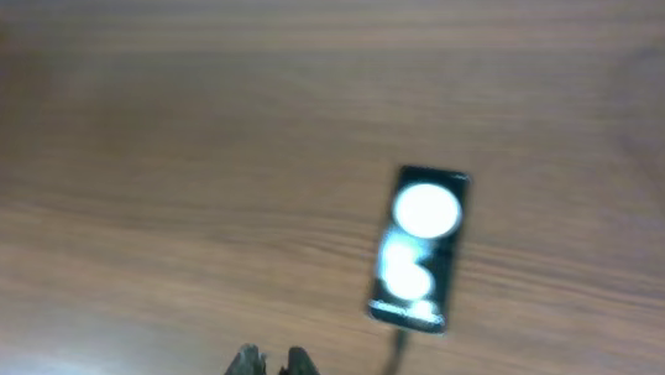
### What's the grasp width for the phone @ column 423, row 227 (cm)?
About 7.2cm.

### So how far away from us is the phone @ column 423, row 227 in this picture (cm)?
About 40.1cm.

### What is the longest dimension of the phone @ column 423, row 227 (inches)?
About 6.6in.

